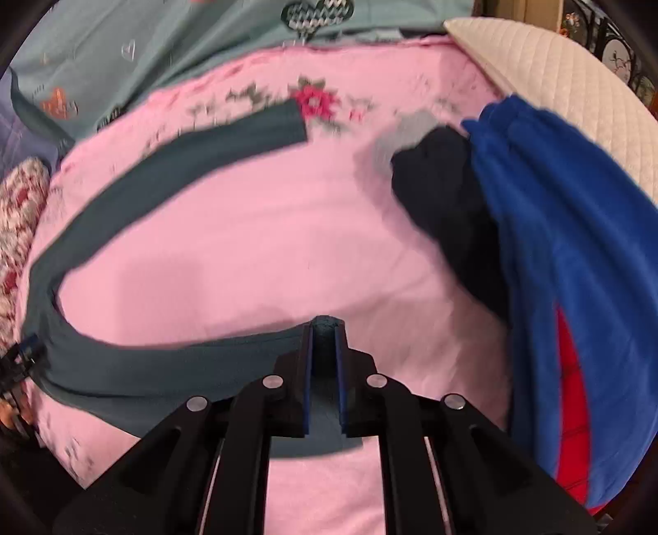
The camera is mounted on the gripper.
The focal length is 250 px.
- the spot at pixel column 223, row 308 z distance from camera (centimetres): 19
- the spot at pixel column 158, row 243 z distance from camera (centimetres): 23
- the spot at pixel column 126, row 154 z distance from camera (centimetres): 33
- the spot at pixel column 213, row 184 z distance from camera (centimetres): 25
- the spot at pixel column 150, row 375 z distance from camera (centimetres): 16
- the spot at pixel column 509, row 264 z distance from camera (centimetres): 14
